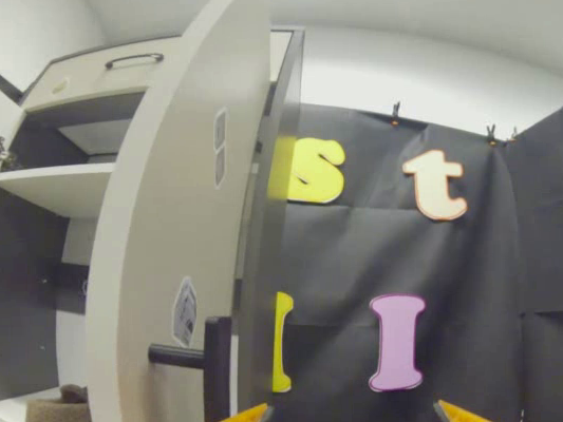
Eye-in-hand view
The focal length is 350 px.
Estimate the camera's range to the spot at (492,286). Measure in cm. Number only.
78.1

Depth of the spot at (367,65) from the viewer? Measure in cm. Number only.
126.7

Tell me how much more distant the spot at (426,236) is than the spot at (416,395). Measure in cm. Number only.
16.5

